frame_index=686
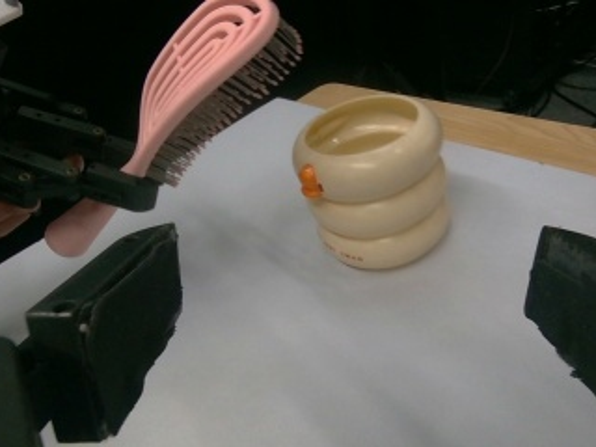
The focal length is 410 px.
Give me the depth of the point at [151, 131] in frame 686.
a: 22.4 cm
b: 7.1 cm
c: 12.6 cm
a
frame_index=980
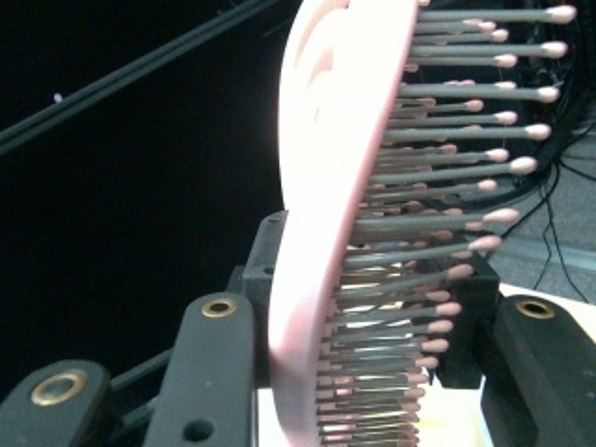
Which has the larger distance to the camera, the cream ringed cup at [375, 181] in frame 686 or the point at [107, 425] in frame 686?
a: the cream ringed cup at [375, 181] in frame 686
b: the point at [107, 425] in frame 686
a
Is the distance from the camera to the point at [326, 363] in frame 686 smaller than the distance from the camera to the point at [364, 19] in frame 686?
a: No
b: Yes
b
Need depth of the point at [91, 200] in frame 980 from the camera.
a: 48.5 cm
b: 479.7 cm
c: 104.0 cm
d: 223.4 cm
c
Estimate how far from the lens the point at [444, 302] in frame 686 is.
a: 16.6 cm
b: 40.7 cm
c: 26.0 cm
c
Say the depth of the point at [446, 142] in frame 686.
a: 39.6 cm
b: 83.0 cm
a
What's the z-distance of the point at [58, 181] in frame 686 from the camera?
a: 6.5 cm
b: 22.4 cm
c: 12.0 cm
b
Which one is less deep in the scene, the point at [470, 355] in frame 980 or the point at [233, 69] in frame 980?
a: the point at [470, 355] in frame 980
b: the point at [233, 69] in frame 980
a
